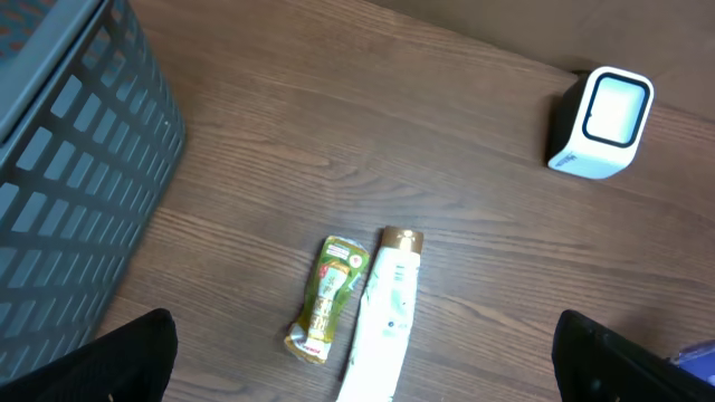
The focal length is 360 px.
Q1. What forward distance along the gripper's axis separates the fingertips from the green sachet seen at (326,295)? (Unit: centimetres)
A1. Roughly 23.0 centimetres.

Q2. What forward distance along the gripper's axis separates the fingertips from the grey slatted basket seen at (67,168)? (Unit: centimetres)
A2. Roughly 15.5 centimetres.

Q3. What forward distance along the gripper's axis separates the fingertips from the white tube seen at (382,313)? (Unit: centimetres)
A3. Roughly 24.1 centimetres.

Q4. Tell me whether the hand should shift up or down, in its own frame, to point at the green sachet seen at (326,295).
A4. Down.

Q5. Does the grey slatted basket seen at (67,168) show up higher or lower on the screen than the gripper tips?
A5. Higher.

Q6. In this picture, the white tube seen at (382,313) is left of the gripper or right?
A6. Right.

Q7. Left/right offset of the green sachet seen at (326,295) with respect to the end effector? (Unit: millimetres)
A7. 34 millimetres to the left.

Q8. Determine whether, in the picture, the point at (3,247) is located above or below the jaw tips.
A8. Above.

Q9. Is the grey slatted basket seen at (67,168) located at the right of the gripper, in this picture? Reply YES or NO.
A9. NO.

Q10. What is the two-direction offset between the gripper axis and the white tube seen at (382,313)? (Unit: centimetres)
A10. 2.7 centimetres to the right and 21.9 centimetres down.

